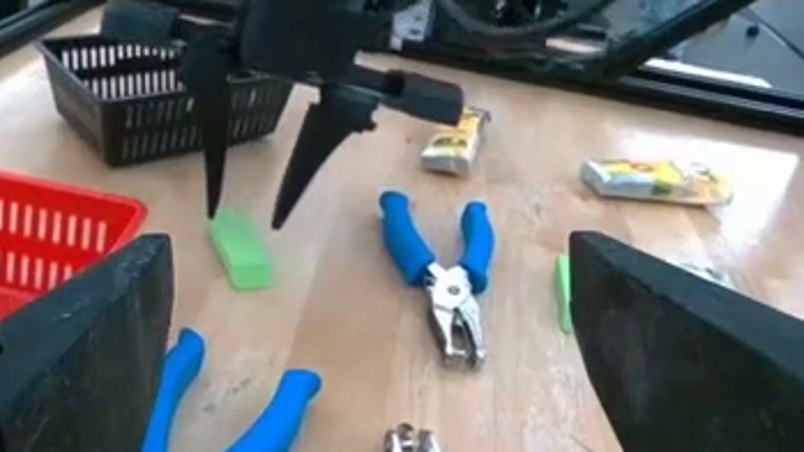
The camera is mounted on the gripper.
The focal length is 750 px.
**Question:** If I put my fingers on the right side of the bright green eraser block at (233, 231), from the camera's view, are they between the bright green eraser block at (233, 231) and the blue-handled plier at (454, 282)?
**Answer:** yes

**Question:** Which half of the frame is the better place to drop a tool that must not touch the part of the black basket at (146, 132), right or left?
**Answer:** right

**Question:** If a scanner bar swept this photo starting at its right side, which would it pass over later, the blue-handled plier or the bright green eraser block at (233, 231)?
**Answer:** the bright green eraser block

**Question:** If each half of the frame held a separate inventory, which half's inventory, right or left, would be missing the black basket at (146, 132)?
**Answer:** right

